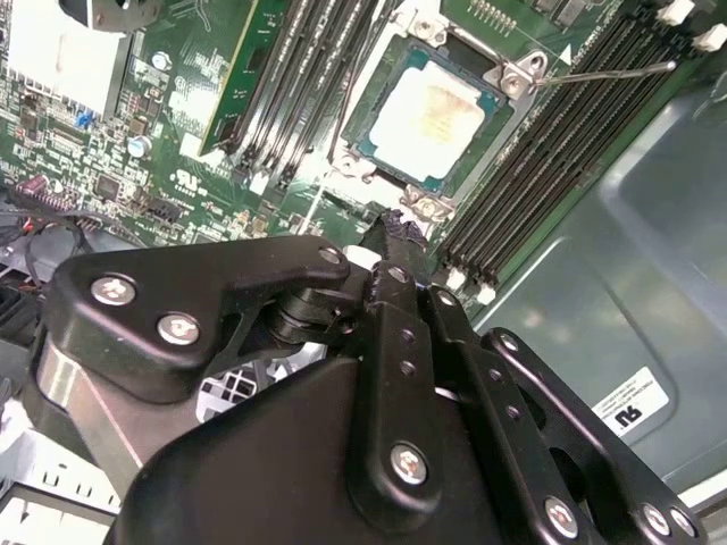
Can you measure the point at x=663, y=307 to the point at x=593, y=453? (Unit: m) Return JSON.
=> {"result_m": 0.095}
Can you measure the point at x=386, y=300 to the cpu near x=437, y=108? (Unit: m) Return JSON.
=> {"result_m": 0.126}
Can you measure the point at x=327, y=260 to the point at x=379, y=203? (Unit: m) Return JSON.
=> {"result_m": 0.124}
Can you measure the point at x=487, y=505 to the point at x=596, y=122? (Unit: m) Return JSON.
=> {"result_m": 0.195}
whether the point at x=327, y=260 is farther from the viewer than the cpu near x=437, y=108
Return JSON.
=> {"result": false}
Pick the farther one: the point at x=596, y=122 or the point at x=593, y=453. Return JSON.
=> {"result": "point at x=596, y=122"}
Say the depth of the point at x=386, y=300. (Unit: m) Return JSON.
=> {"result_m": 0.112}
